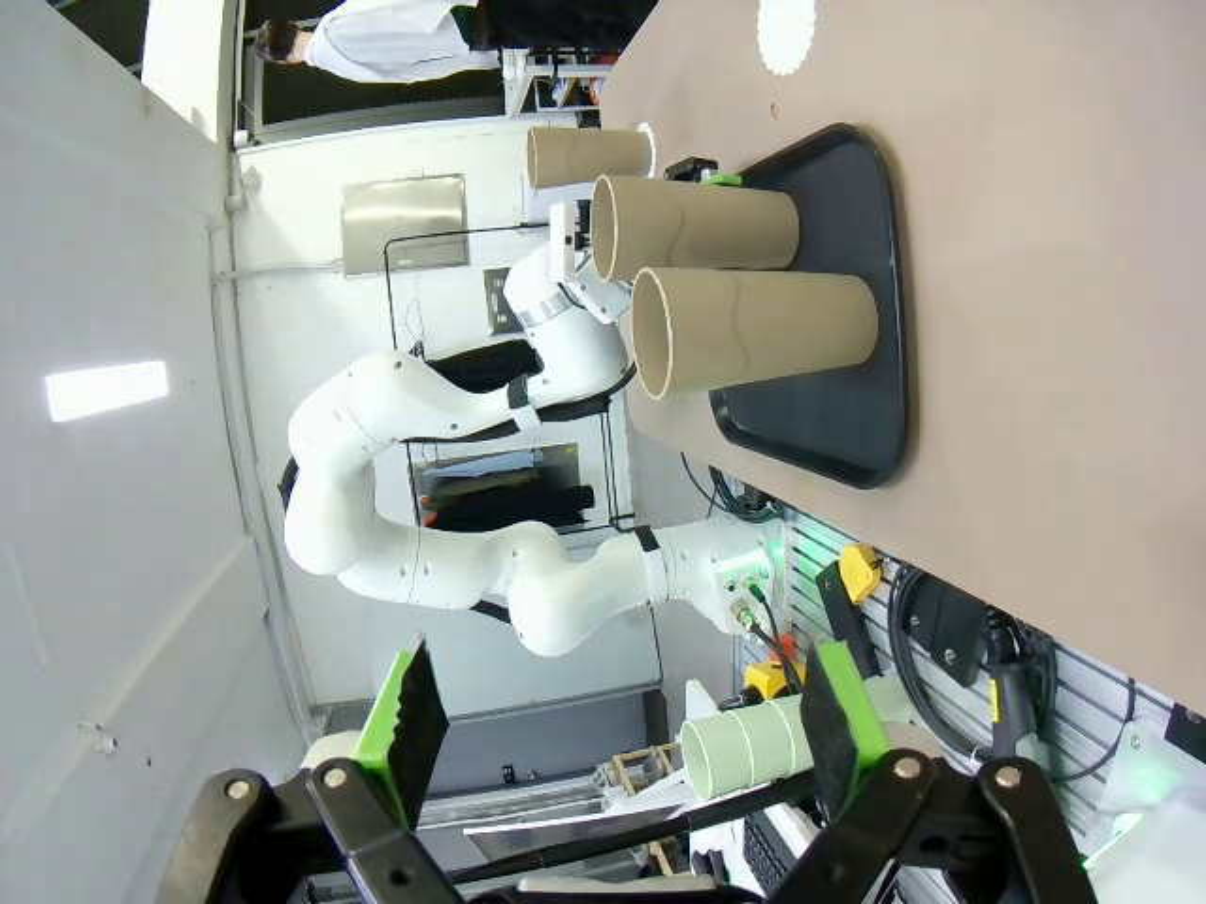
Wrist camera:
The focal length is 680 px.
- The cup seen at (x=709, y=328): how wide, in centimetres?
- 7.1 centimeters
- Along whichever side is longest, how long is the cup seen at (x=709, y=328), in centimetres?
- 17.1 centimeters
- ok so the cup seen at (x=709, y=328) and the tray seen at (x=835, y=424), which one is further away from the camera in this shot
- the tray
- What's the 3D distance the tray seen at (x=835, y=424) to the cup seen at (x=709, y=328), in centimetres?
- 17.7 centimeters
